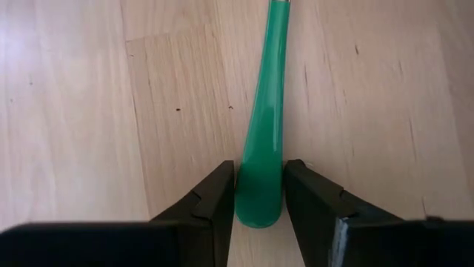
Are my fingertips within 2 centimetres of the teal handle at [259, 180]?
yes

